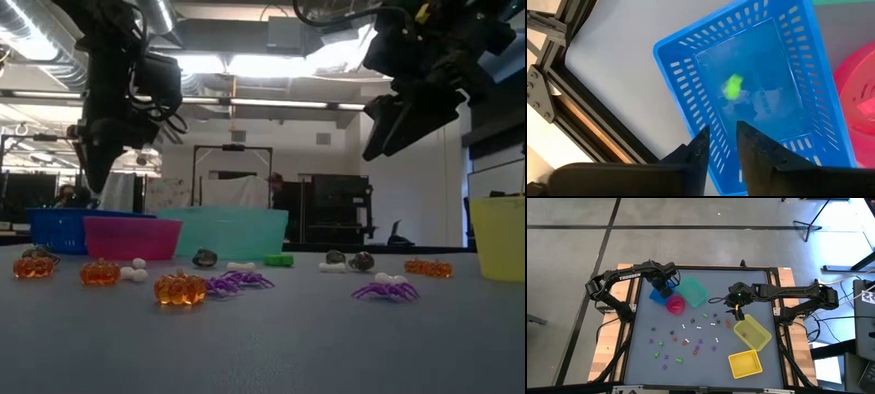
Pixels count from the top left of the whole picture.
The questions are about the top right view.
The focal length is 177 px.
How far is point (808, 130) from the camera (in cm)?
18.2
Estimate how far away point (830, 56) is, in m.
0.159
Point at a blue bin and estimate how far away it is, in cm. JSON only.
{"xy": [689, 81], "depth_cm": 17.1}
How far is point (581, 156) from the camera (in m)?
0.274
